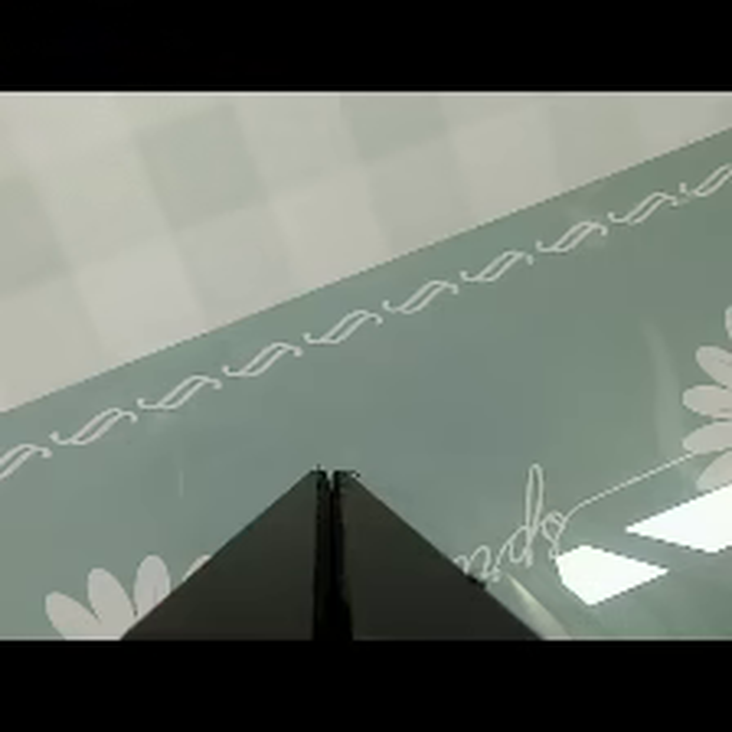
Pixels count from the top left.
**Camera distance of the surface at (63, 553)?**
307 mm

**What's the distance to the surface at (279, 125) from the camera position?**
298 mm

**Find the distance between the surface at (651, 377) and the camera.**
348 mm

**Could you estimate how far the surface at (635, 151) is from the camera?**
330 mm

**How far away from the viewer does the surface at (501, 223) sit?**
323 mm

